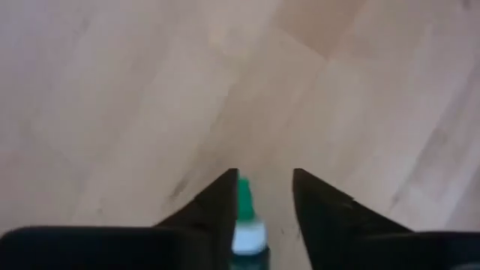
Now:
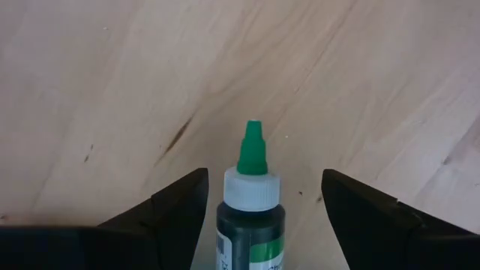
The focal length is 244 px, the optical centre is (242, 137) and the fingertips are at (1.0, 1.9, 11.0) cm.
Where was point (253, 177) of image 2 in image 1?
[246, 224]
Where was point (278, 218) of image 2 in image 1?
[265, 257]
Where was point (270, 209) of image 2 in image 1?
[259, 253]
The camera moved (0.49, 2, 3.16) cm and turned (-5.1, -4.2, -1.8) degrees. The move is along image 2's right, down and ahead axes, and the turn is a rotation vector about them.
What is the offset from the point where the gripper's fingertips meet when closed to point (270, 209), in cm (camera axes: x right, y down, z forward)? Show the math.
Same point in image 1: (259, 253)
Lens distortion: small
With the camera's turn undone = (259, 253) rotated by (5.1, 4.2, 1.8) degrees = (273, 229)
Shift in y = 229 - 209 = 20 px
Pixels from centre = 229 - 137 = 92 px
Depth = (focal length * move down - pixels from centre * move ahead) / shift = (244 * 2 - 92 * 3.16) / 20 = (488 - 290.72) / 20 = 197.28 / 20 = 9.9 cm
Right of the camera = (x - centre x) * depth / focal length = (270 - 242) * 9.9 / 244 = 1.1 cm
Down from the camera = (y - centre y) * depth / focal length = (209 - 137) * 9.9 / 244 = 2.9 cm
From the fingertips = (right, down, depth) - fingertips = (1.1, 2.9, 9.9) - (1.0, 1.9, 11.0) = (0.1, 1.0, -1.1) cm
Would closing now pinch that exact spot? yes
